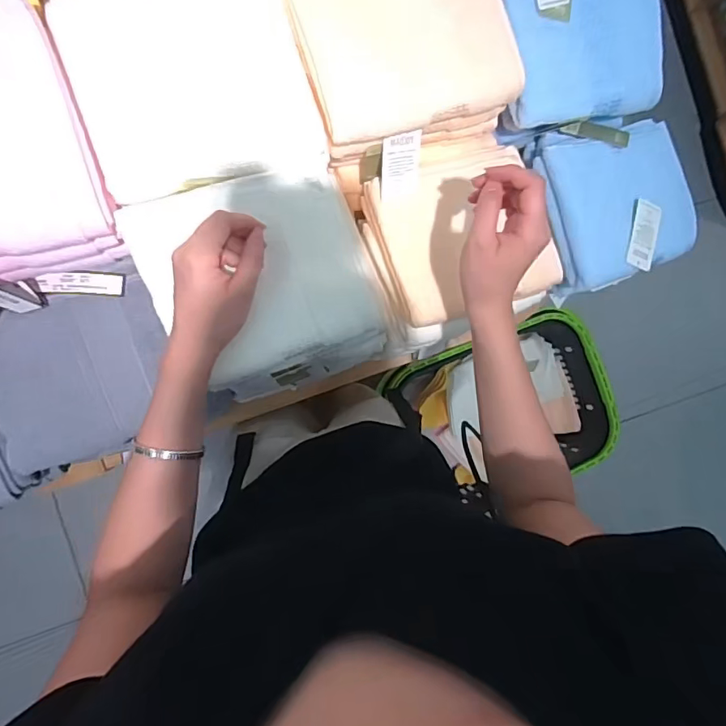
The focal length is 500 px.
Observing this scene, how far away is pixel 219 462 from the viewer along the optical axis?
2.596 ft

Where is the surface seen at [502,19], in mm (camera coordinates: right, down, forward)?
(129, -316, 443)

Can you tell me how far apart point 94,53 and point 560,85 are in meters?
0.447

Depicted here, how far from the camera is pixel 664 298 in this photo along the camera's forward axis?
1.800m

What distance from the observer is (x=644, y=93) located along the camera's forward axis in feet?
1.710

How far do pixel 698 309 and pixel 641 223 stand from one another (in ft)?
4.805

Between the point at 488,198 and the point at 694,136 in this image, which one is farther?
the point at 694,136

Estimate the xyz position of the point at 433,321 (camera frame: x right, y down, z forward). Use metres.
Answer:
(0.075, -0.045, 0.524)

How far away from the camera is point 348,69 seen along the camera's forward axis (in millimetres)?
416

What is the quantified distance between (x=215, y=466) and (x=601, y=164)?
2.195 ft

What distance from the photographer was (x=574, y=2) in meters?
0.494

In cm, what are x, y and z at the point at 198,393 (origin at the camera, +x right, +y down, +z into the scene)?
(-13.5, 2.4, 42.0)

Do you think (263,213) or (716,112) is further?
(716,112)

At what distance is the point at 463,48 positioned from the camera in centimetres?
43.5

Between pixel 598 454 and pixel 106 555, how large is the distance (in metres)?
1.024

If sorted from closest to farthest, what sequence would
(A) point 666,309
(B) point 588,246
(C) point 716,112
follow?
(B) point 588,246 < (C) point 716,112 < (A) point 666,309

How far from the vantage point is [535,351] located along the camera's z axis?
1.192m

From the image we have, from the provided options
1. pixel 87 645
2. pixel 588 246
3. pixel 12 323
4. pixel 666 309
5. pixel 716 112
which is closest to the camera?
pixel 87 645

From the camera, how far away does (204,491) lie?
0.746m

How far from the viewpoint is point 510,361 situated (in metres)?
0.434

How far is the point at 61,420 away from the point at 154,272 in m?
0.183

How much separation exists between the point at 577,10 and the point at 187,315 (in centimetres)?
49.7

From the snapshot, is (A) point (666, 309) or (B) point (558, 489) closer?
(B) point (558, 489)
